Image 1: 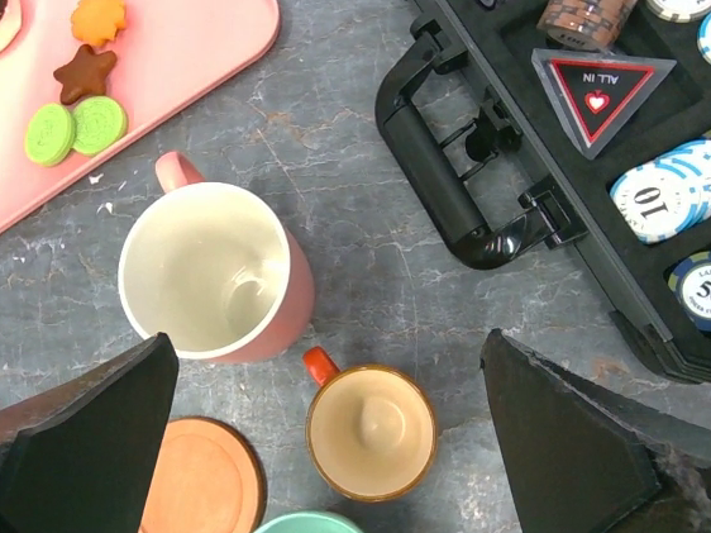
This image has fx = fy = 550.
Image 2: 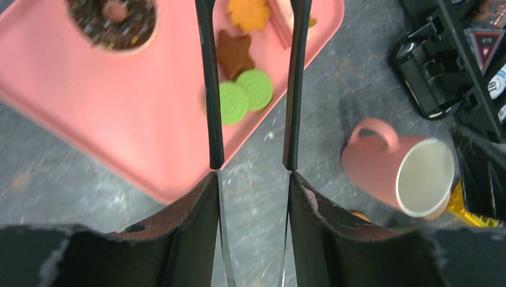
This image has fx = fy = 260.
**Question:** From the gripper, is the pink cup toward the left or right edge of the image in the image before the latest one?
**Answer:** left

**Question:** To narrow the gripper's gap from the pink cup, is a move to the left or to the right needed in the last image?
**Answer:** right

